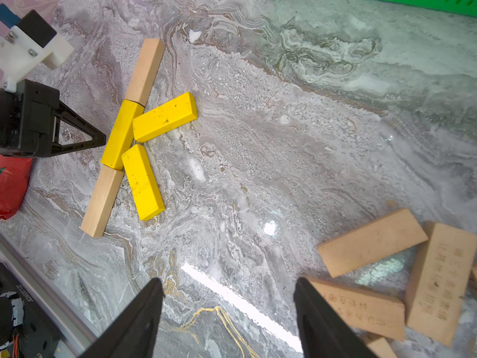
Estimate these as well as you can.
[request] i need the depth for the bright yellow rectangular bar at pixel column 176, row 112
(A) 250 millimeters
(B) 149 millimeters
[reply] A
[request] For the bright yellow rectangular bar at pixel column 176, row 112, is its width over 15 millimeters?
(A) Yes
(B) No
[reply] A
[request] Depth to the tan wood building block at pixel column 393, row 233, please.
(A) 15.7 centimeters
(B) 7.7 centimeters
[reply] A
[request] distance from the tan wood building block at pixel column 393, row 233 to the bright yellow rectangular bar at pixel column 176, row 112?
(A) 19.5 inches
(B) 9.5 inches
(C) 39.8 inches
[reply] B
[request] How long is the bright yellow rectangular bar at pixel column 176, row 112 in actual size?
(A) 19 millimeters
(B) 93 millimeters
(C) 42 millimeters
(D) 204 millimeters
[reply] B
